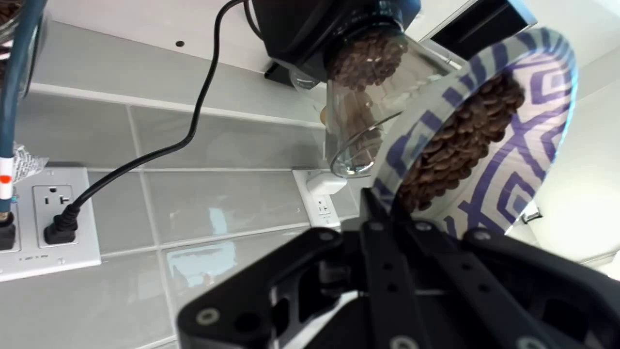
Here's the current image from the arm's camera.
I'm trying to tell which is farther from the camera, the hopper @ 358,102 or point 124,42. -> point 124,42
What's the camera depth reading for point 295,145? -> 67.2 cm
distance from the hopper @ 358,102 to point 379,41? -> 5.4 cm
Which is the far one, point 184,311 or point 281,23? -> point 281,23
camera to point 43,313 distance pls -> 32.8 cm
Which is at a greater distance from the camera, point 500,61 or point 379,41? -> point 379,41
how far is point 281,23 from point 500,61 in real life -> 23.1 cm
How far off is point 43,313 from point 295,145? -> 44.6 cm
